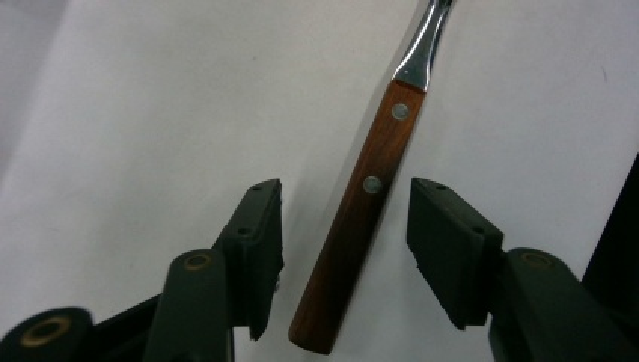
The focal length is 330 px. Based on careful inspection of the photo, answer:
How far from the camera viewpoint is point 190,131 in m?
0.12

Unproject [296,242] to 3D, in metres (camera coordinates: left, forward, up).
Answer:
(0.009, 0.122, -0.023)

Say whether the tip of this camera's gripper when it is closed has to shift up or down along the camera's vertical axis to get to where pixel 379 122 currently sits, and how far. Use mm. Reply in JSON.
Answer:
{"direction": "up", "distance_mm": 28}

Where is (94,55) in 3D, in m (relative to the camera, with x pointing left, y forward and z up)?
(0.087, 0.125, 0.049)

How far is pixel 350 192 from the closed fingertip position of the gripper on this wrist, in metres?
0.004

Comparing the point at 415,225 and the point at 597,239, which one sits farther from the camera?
the point at 597,239

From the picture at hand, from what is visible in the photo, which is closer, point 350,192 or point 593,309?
point 593,309

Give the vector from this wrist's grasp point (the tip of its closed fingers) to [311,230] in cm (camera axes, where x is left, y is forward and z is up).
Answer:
(1.3, 0.9, -1.1)

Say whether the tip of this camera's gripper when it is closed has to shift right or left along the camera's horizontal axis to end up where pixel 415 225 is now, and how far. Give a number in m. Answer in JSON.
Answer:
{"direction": "right", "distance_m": 0.019}

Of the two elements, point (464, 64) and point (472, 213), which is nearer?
point (472, 213)

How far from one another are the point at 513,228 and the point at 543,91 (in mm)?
52

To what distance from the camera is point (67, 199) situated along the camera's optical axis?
125 millimetres

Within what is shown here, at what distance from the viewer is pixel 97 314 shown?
12.4 centimetres

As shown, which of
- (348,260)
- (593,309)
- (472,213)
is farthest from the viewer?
(348,260)

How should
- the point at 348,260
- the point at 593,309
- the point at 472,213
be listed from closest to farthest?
the point at 593,309 < the point at 472,213 < the point at 348,260

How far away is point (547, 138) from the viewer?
0.12 meters

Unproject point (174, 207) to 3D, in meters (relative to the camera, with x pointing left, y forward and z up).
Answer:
(0.055, 0.124, -0.010)

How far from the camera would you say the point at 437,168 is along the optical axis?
0.12 m

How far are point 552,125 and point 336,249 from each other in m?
0.09

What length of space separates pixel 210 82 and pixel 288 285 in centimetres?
8.2

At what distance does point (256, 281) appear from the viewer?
70mm

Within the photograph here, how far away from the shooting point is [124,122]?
125 millimetres

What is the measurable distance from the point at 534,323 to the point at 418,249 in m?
0.04

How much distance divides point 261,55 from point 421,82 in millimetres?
60

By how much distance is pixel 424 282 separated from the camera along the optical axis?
12.0 centimetres

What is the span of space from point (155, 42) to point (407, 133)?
10.1cm

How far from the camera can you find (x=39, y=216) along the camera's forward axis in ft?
0.41
